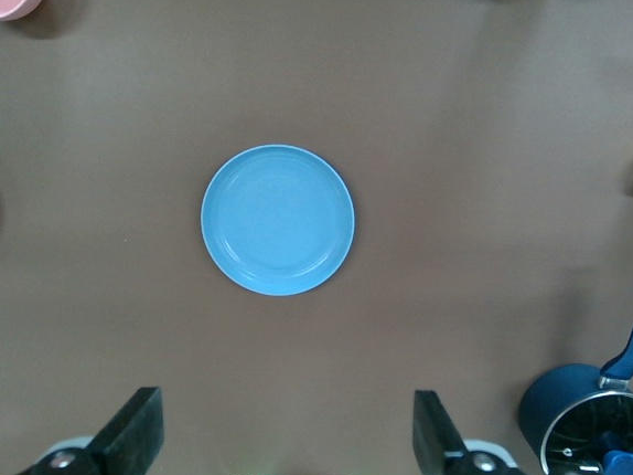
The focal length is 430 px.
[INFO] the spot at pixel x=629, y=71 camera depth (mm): 540
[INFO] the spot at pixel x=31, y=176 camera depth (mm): 570
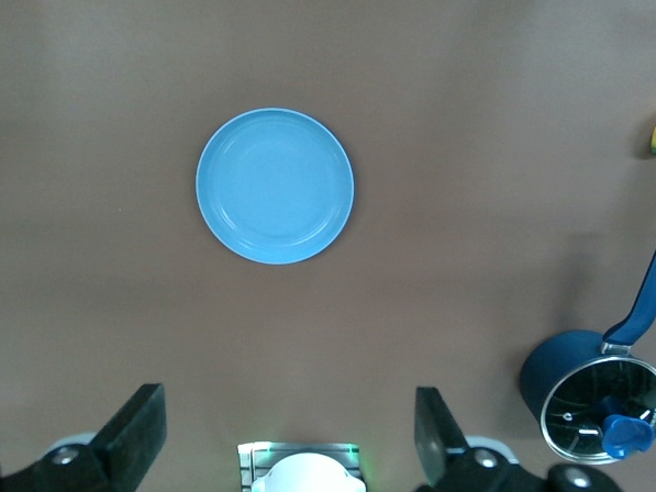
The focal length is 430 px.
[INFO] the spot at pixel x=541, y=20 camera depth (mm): 508
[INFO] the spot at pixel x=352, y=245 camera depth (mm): 588
